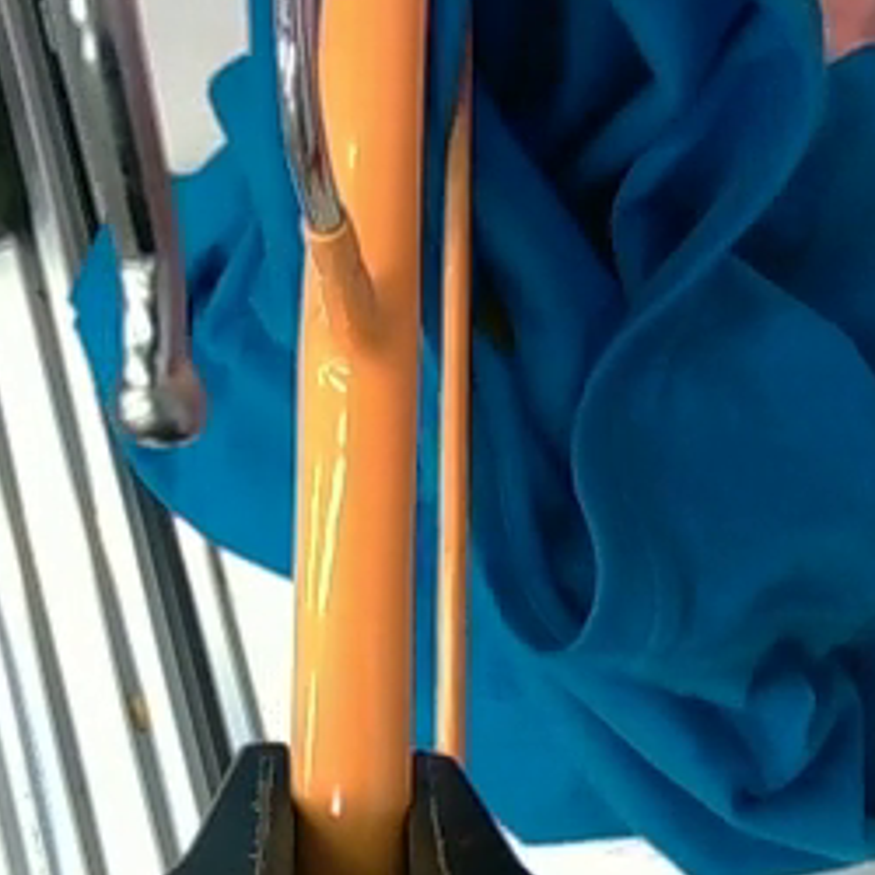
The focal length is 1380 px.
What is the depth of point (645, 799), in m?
0.357
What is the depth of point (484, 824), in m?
0.119
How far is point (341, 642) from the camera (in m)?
0.124
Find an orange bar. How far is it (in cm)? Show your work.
Pixel: (365, 271)
Opposite edges: (299, 587), (411, 588)
Size in pixels = √((411 - 299)² + (588 - 587)²) = 112 px
True size ≈ 1.0 cm
Distance = focal length · true size / size in pixels = 1380 · 1.0 / 112 = 12.3 cm
